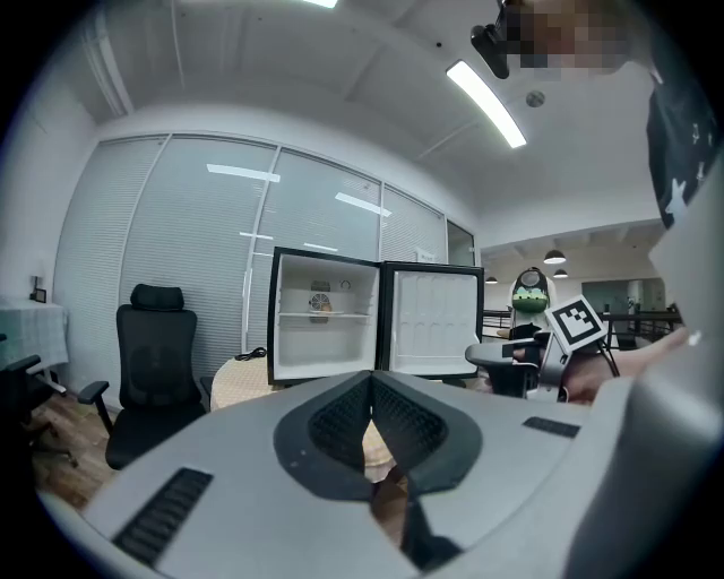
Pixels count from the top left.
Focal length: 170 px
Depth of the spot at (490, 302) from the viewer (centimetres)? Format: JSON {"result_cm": 310.7}
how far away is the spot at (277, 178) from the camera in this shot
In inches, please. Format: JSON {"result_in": 46.3}
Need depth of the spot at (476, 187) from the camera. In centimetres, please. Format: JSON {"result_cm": 264.1}
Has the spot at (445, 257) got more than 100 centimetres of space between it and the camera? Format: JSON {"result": true}
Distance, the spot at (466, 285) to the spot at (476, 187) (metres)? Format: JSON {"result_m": 3.308}
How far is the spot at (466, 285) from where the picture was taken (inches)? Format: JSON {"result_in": 24.1}
